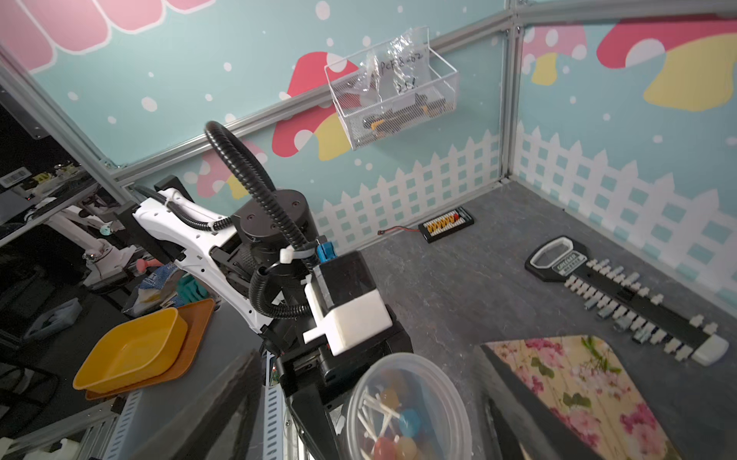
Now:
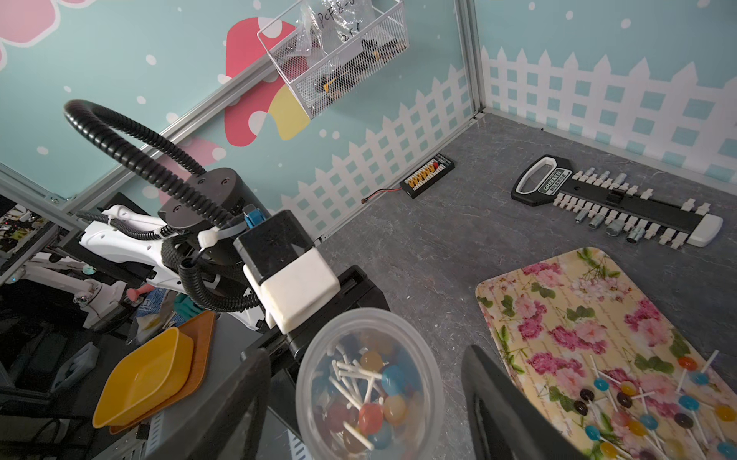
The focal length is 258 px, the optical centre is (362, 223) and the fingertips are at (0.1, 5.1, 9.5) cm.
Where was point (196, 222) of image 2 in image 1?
[268, 234]
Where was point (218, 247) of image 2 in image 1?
[291, 266]
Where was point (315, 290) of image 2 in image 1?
[374, 326]
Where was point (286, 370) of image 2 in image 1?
[316, 386]
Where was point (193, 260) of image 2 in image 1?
[267, 269]
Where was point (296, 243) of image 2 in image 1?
[363, 282]
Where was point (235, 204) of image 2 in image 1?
[301, 225]
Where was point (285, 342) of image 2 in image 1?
[316, 359]
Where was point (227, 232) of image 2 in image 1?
[301, 254]
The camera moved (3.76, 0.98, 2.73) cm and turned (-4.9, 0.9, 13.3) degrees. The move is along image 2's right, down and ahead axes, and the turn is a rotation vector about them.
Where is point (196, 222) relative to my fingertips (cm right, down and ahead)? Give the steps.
Match in image 1: (268, 234)
Lens distortion: small
With the camera's turn undone = (268, 234) rotated by (4.9, -0.9, -13.3) degrees = (266, 234)
Parallax in x = 266 − 196 = 70 px
Pixels from centre = 266 − 362 = -96 px
Depth = (focal length × move right − pixels from centre × move ahead) / parallax = (258 × 3.76 − (-96) × 2.73) / 70 = (970.08 − (-262.08)) / 70 = 1232.16 / 70 = 17.6 cm
Right of the camera = (x − centre x) × depth / focal length = (196 − 362) × 17.6 / 258 = -11.3 cm
Down from the camera = (y − centre y) × depth / focal length = (222 − 223) × 17.6 / 258 = -0.1 cm
From the fingertips = (right, down, depth) − fingertips = (-11.3, -0.1, 17.6) − (0.1, 5.1, 9.5) = (-11.4, -5.2, 8.1) cm
Would closing now pinch that exact spot? no
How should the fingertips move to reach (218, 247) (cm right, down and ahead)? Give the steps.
Match in image 1: (291, 266)
Lens distortion: small
With the camera's turn undone = (291, 266) rotated by (4.9, -0.9, -13.3) degrees = (297, 259)
Parallax in x = 297 − 218 = 79 px
Pixels from centre = 297 − 362 = -65 px
Depth = (focal length × move right − pixels from centre × move ahead) / parallax = (258 × 3.76 − (-65) × 2.73) / 79 = (970.08 − (-177.45)) / 79 = 1147.53 / 79 = 14.5 cm
Right of the camera = (x − centre x) × depth / focal length = (218 − 362) × 14.5 / 258 = -8.1 cm
Down from the camera = (y − centre y) × depth / focal length = (247 − 223) × 14.5 / 258 = 1.3 cm
From the fingertips = (right, down, depth) − fingertips = (-8.1, 1.3, 14.5) − (0.1, 5.1, 9.5) = (-8.2, -3.8, 5.0) cm
Would closing now pinch that exact spot? no
